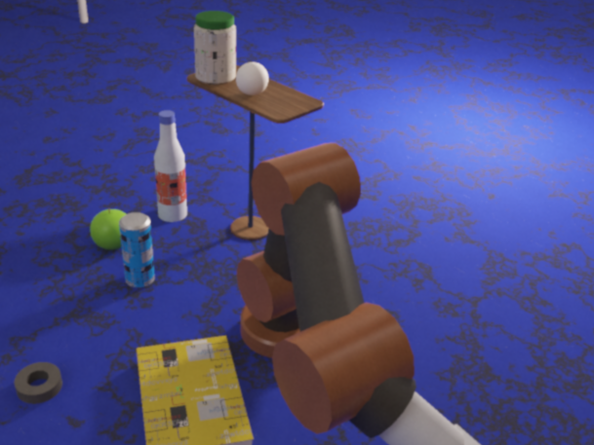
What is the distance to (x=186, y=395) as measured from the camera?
3.163 ft

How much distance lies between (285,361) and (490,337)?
556 millimetres

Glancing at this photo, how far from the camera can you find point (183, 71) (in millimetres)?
2098

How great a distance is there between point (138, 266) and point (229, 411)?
35.2 centimetres

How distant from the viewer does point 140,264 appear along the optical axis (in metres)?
1.18

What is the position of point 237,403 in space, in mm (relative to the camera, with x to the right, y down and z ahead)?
(-85, 260, 958)

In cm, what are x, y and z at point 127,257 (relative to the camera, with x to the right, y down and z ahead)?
(-29.8, 6.2, 117.0)

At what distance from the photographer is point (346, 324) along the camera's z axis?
28.05 inches

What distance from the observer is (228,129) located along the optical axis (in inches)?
69.62

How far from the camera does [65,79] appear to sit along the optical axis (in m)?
2.00

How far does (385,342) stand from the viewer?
705 mm

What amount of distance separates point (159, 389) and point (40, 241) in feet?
1.65

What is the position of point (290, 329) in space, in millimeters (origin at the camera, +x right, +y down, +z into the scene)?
(-11, 173, 1083)

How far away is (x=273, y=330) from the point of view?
1.08 m

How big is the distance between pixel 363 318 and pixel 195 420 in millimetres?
343

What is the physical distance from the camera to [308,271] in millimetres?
786
